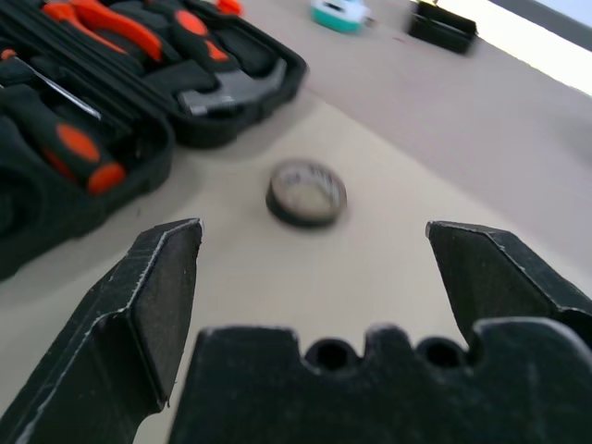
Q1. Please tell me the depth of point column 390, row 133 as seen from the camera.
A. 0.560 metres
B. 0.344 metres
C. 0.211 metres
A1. B.

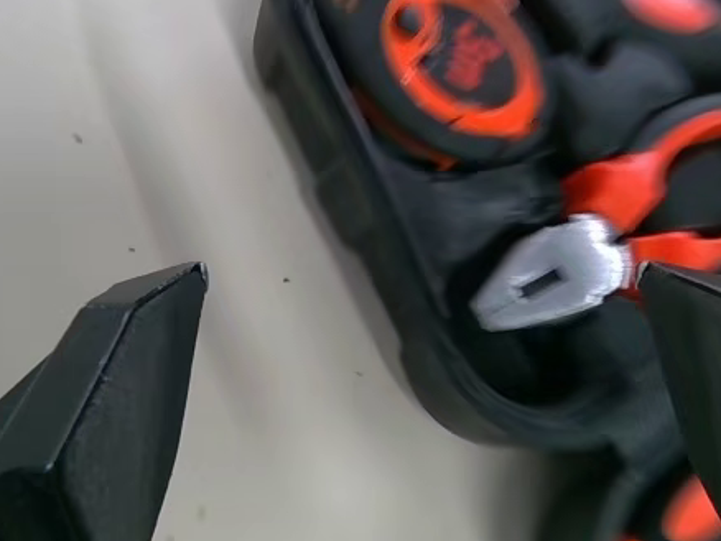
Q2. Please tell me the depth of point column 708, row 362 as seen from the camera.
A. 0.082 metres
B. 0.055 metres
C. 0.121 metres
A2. A.

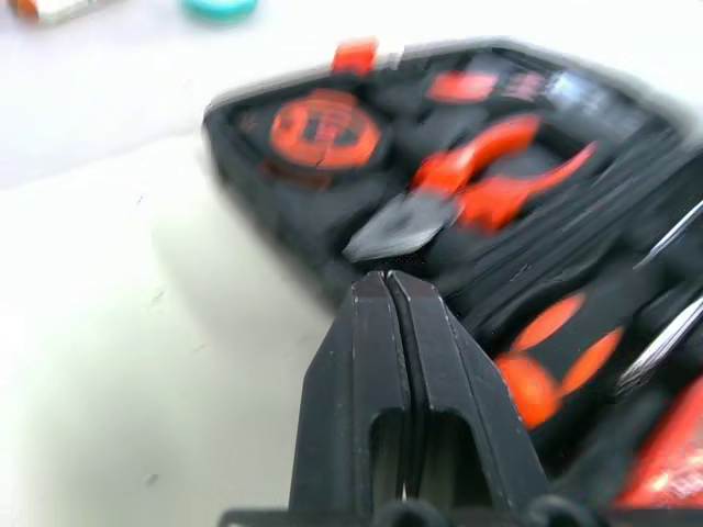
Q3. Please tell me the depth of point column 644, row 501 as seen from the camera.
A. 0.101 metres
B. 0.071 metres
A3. A.

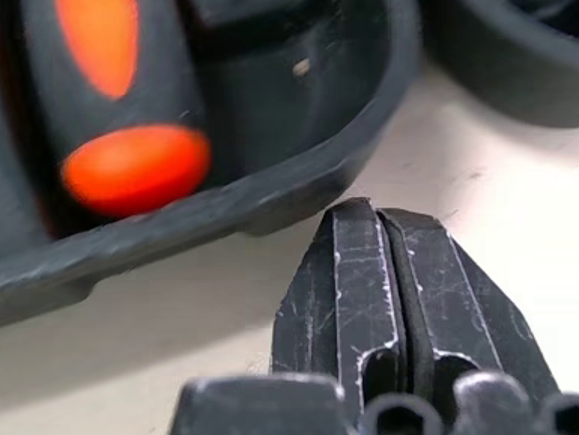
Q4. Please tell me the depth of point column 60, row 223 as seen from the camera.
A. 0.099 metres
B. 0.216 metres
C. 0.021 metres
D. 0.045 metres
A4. A.

